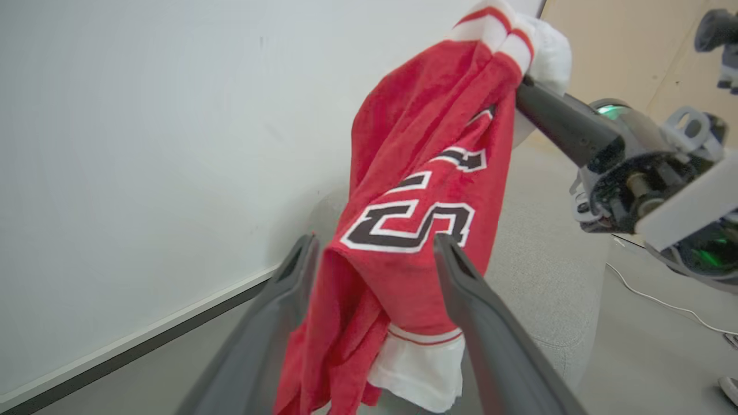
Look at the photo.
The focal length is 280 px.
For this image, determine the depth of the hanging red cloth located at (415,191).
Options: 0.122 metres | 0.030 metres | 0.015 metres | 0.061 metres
0.122 metres
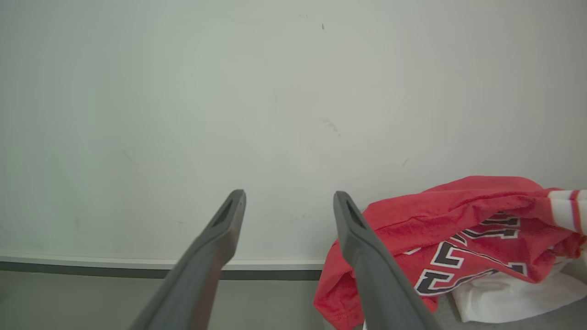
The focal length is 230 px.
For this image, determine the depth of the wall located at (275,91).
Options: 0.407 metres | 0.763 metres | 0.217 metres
0.407 metres
